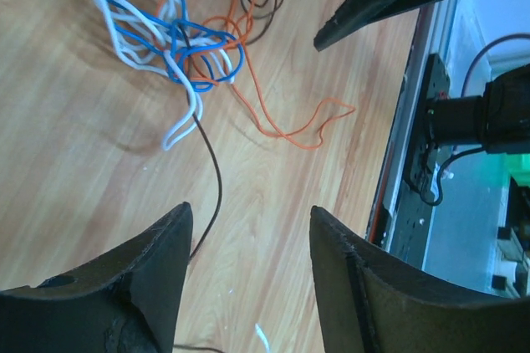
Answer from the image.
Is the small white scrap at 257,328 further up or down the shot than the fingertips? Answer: Down
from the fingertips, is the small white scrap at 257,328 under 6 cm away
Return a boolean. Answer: False
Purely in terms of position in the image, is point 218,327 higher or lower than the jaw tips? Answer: Lower
